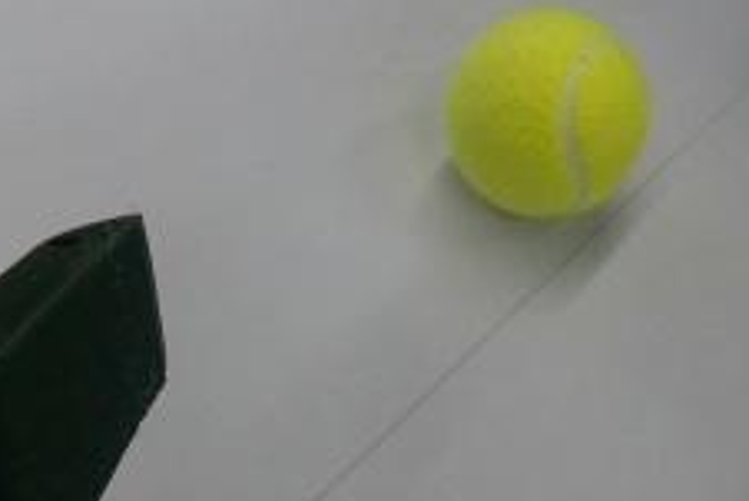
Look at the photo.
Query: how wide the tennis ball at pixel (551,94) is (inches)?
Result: ~2.4 in
